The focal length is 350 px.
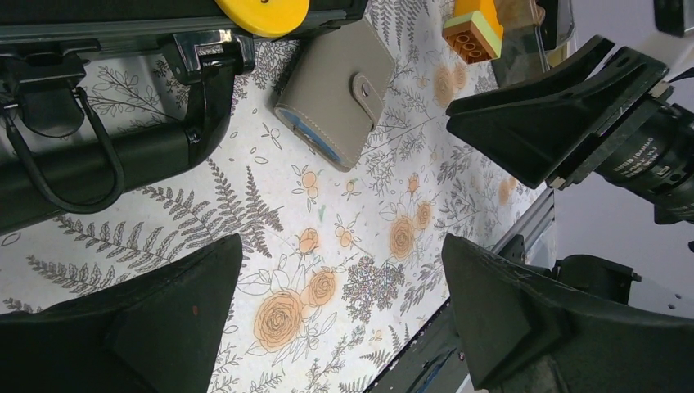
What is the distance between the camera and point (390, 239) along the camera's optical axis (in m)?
0.326

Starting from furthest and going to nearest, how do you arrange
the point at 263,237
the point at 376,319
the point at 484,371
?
1. the point at 376,319
2. the point at 263,237
3. the point at 484,371

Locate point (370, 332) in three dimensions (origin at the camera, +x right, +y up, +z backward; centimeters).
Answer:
(1.9, -11.7, -31.2)

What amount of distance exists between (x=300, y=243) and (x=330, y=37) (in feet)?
0.466

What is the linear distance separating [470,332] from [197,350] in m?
0.087

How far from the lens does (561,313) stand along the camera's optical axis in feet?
0.224

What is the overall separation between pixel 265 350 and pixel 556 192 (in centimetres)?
69.0

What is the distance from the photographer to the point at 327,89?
0.233 meters

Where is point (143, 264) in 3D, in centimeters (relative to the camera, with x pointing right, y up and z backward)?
(-10.4, -3.2, -17.6)

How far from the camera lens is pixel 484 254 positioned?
4.56 inches

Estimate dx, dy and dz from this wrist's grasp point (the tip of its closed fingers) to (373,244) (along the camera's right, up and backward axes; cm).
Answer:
(2.4, -2.0, -15.9)

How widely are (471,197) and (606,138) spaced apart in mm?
218

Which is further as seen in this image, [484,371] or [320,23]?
[320,23]

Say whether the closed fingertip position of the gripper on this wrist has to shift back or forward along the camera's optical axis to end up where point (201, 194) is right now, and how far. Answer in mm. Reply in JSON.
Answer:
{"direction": "forward", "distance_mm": 47}

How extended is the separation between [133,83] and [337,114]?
120 mm

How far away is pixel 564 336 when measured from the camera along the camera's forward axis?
0.219 feet

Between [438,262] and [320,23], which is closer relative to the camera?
[320,23]

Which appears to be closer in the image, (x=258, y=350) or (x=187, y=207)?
(x=187, y=207)

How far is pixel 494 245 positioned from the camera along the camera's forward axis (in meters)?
0.507

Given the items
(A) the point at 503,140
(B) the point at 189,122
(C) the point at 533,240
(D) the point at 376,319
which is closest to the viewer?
(B) the point at 189,122

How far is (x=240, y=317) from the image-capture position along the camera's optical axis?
0.218m

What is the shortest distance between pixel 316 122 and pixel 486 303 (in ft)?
0.522

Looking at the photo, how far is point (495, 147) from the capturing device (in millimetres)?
264

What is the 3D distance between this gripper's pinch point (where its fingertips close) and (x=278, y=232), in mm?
97

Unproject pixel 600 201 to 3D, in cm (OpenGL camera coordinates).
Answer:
(48.1, -0.3, -66.6)

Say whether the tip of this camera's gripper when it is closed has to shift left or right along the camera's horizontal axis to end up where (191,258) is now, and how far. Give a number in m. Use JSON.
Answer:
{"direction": "left", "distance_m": 0.047}

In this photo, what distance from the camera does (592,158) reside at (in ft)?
0.779
